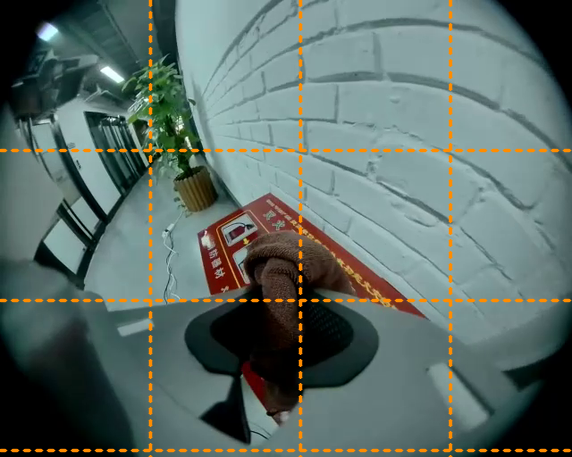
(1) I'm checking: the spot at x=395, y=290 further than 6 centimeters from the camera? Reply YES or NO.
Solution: YES
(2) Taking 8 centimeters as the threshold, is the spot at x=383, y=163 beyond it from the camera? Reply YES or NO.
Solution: YES
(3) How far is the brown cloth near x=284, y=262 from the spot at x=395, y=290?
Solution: 14 centimeters
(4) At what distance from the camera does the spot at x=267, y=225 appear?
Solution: 23 centimeters
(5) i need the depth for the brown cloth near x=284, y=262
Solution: 10 centimeters
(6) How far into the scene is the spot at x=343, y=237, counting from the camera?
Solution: 25 centimeters
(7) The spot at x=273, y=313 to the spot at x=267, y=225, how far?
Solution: 16 centimeters
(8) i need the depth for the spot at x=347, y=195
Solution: 20 centimeters
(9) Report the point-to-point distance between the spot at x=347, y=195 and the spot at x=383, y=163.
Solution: 8 centimeters
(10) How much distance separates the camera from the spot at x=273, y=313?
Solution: 9 centimeters
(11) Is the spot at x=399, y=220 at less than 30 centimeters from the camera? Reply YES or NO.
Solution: YES
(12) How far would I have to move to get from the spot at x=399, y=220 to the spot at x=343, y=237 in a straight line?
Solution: 12 centimeters
